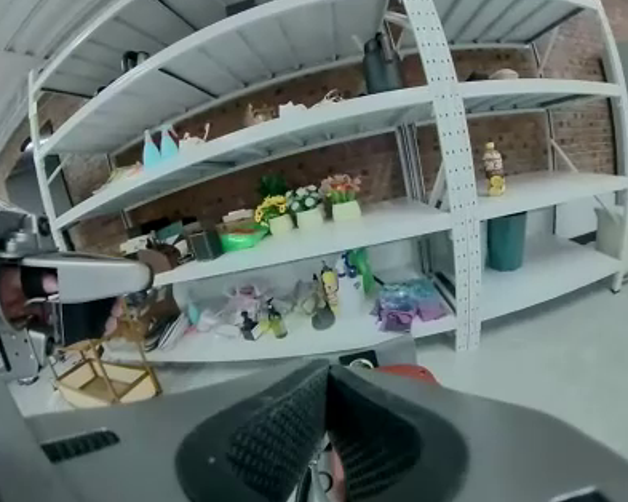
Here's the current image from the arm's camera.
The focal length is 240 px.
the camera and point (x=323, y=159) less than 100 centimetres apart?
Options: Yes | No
No
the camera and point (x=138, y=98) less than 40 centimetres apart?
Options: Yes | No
No
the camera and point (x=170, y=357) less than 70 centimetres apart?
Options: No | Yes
No
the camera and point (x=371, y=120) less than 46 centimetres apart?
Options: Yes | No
No
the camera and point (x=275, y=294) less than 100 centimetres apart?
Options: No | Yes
No
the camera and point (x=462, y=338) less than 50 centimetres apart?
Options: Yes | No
No
